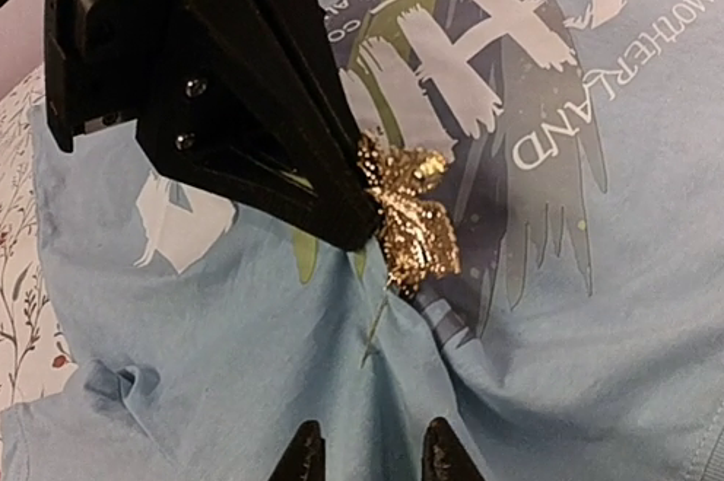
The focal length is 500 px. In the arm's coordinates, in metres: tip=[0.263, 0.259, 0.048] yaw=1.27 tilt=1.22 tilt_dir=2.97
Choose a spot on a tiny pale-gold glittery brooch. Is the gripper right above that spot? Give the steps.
Tiny pale-gold glittery brooch: pixel (416, 231)
Spot straight below the gripper: (416, 465)
Gap right in the picture ≈ 0.015 m
Gap up in the picture ≈ 0.046 m
Picture right, in the arm's axes = (cos(yaw), sin(yaw)) = (cos(1.27), sin(1.27)) = (0.296, 0.955)
Picture up, in the arm's axes = (-sin(yaw), cos(yaw)) = (-0.955, 0.296)
Move = gap right × picture right + gap up × picture up = 0.015 × (0.296, 0.955) + 0.046 × (-0.955, 0.296) = (-0.039, 0.028) m
New position = tip + move = (0.263, 0.259) + (-0.039, 0.028) = (0.224, 0.287) m
Length of the move = √((-0.039)² + 0.028²) = 0.048 m
Lined up (within 0.02 m)? 0.048 ≥ 0.02, so no
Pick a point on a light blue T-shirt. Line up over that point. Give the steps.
Light blue T-shirt: pixel (612, 61)
Spot straight below the gripper: (416, 465)
Gap right in the picture ≈ 0.101 m
Gap up in the picture ≈ 0.144 m
Picture right, in the arm's axes = (cos(yaw), sin(yaw)) = (cos(1.27), sin(1.27)) = (0.296, 0.955)
Picture up, in the arm's axes = (-sin(yaw), cos(yaw)) = (-0.955, 0.296)
Move = gap right × picture right + gap up × picture up = 0.101 × (0.296, 0.955) + 0.144 × (-0.955, 0.296) = (-0.108, 0.139) m
New position = tip + move = (0.263, 0.259) + (-0.108, 0.139) = (0.155, 0.398) m
Length of the move = √((-0.108)² + 0.139²) = 0.176 m
Lined up already (within 0.02 m)? 0.176 ≥ 0.02, so no
